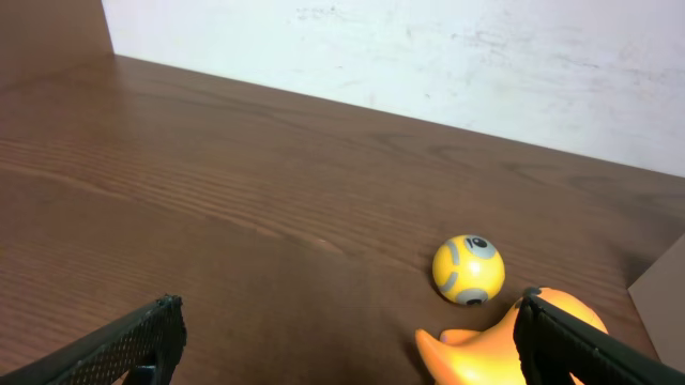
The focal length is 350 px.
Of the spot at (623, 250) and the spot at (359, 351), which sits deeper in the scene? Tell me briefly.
The farther one is the spot at (623, 250).
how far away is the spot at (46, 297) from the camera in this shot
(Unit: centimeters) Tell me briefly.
Roughly 25.5 centimetres from the viewpoint.
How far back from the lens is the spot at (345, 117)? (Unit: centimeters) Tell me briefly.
It's roughly 58.0 centimetres from the lens.
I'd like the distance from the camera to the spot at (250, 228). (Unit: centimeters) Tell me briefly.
Estimated at 34.2 centimetres.
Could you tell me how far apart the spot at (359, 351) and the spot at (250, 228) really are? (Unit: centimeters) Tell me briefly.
Roughly 15.7 centimetres in a straight line.
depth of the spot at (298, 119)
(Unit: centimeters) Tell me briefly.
Depth: 54.9 centimetres.
